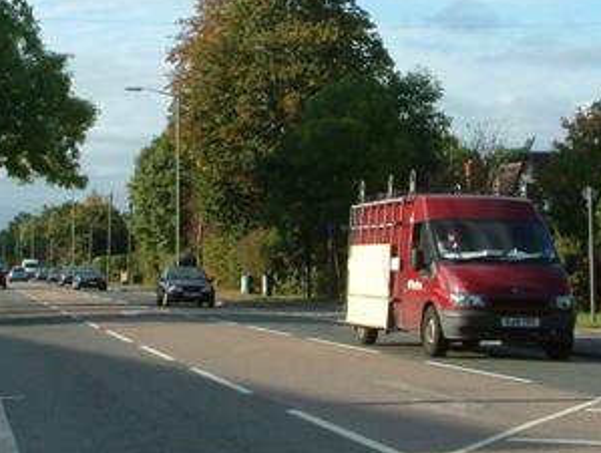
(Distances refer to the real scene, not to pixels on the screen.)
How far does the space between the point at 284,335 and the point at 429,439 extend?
53.1 feet

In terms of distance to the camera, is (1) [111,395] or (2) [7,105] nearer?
(1) [111,395]

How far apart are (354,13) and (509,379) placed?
152ft

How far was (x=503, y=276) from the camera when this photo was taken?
67.5 feet

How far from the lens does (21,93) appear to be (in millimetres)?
44693

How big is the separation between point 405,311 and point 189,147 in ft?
128

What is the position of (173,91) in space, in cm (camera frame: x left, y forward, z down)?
(599, 6229, -637)

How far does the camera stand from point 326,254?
198 ft

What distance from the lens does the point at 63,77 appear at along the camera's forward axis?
46.1 meters

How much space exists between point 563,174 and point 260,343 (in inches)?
1119

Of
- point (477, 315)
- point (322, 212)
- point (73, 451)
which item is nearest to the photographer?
point (73, 451)

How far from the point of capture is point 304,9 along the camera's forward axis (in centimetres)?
6140

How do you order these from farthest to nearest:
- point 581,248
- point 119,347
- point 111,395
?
point 581,248 → point 119,347 → point 111,395

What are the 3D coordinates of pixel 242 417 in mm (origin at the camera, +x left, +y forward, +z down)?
(586, 13319, 1912)

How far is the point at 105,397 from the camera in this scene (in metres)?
15.5

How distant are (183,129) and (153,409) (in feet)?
154

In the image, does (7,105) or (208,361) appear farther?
(7,105)

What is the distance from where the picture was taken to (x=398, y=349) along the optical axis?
927 inches

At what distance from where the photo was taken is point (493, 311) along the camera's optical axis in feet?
66.9

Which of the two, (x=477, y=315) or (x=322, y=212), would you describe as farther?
(x=322, y=212)

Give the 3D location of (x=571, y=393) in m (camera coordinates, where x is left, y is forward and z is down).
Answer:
(-3.19, 15.69, 1.96)

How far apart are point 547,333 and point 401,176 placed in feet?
113

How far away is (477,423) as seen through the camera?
12778 mm
